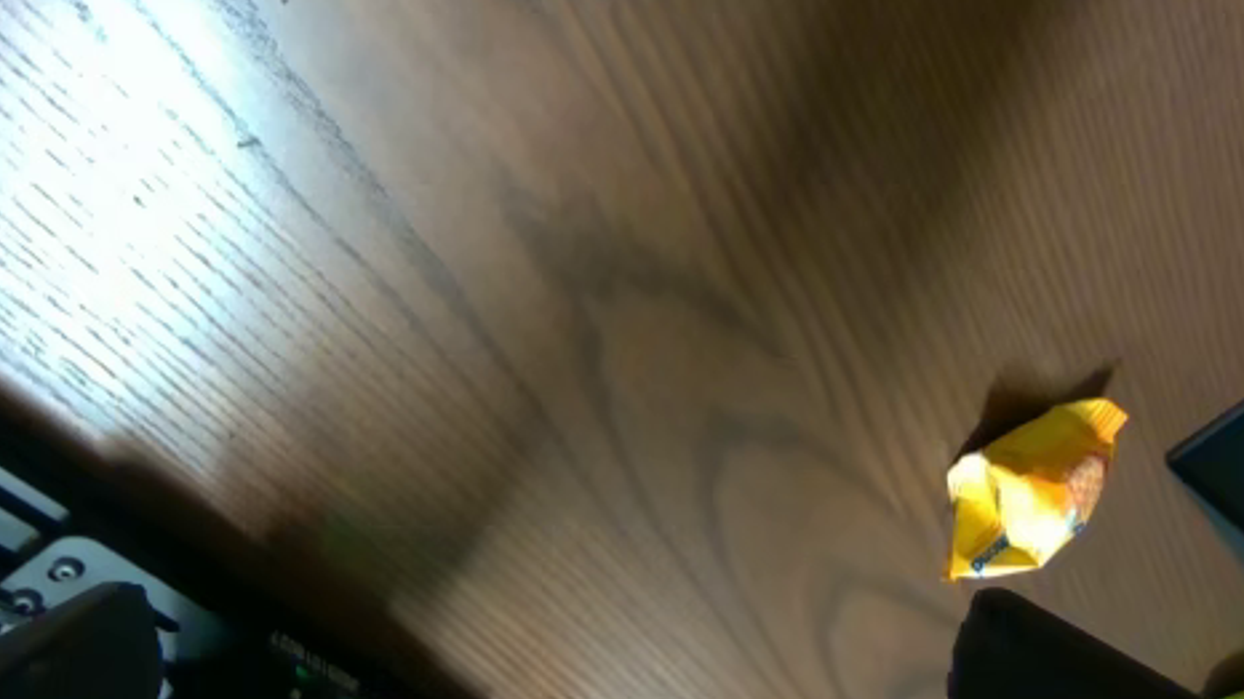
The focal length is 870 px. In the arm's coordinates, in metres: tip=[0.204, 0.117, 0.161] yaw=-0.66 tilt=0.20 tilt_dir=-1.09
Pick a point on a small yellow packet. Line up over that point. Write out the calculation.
Small yellow packet: pixel (1026, 484)
Going straight down, the gripper lands at: (434, 132)
Gap right in the image ≈ 0.212 m
Gap up in the image ≈ -0.139 m
Image right, in the arm's axes = (cos(yaw), sin(yaw)) = (cos(-0.66), sin(-0.66)) = (0.790, -0.613)
Image up, in the arm's axes = (-sin(yaw), cos(yaw)) = (0.613, 0.790)
Move = gap right × image right + gap up × image up = 0.212 × (0.790, -0.613) + (-0.139) × (0.613, 0.790) = (0.082, -0.240) m
Target = tip + move = (0.204, 0.117) + (0.082, -0.240) = (0.286, -0.123) m
Distance to move = √(0.082² + (-0.240)²) = 0.254 m
Lined up before moving (within 0.02 m)? 0.254 ≥ 0.02, so no
